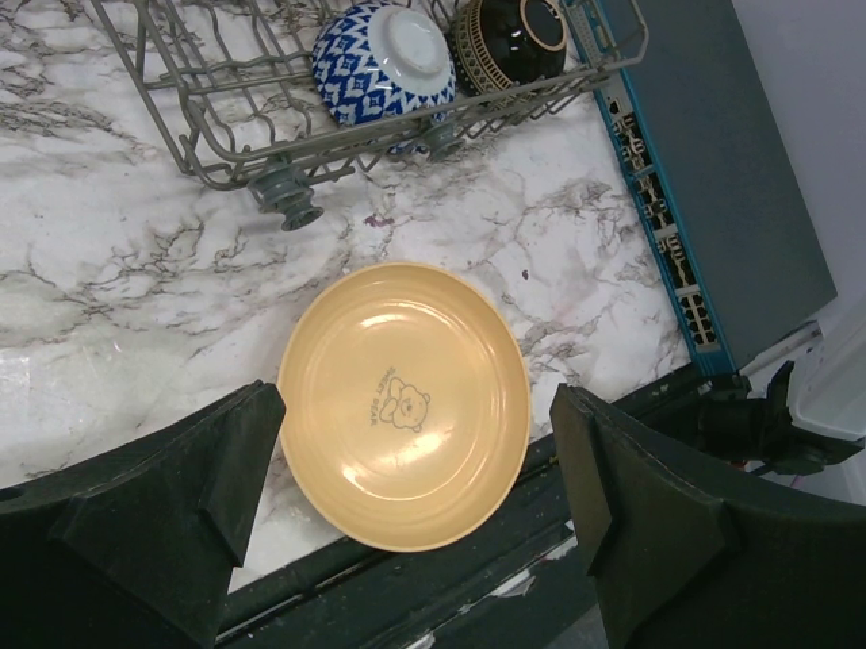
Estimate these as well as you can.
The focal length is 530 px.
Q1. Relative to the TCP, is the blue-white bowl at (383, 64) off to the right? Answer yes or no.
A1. No.

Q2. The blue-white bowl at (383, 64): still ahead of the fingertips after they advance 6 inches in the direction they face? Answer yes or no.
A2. Yes.

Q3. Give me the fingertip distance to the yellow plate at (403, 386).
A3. 9.6 inches.

